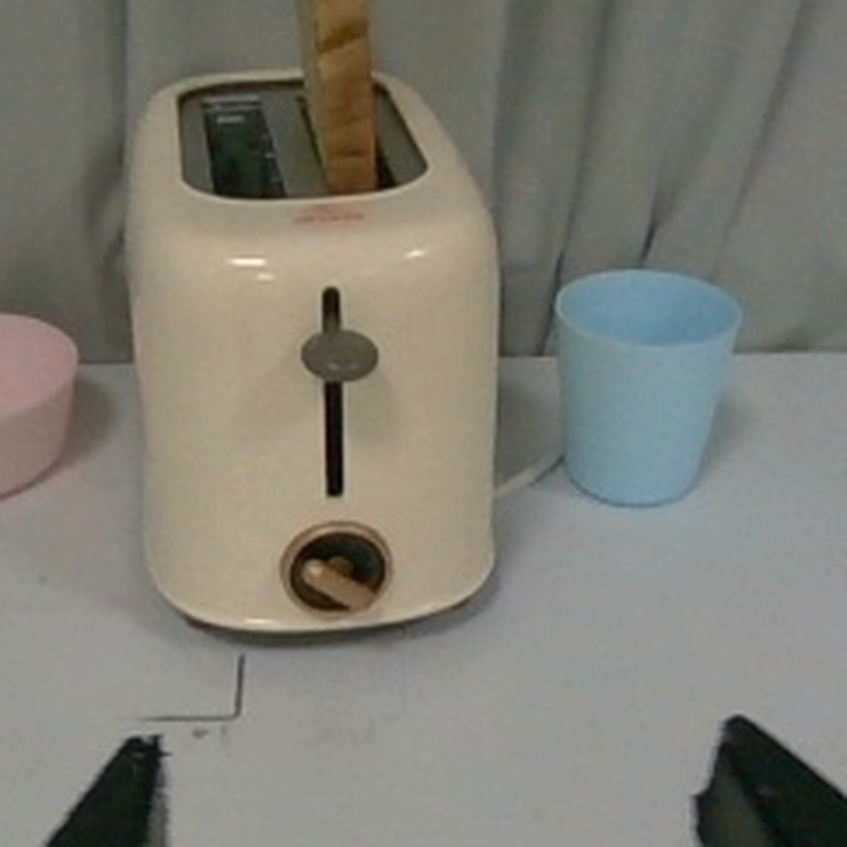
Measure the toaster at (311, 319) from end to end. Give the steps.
Actual size ≈ 19.8 cm
Edge pixels: (311, 127), (311, 631)
Apparent size = 631 - 127 = 504 px
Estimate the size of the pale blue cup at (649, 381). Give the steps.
Actual size ≈ 10.4 cm
Edge pixels: (649, 271), (649, 505)
Apparent size = 505 - 271 = 234 px
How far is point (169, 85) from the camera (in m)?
0.610
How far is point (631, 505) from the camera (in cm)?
60.2
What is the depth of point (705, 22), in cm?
60.8
